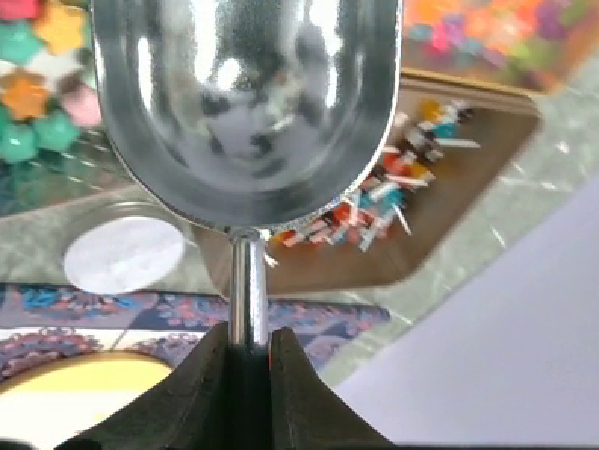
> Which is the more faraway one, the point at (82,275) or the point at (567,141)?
point at (567,141)
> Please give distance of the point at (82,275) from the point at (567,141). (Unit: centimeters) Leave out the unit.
43.2
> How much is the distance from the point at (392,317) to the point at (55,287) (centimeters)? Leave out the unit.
41.0
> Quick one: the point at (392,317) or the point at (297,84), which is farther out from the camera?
point at (392,317)
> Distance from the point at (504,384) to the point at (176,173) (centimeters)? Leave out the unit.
63.6
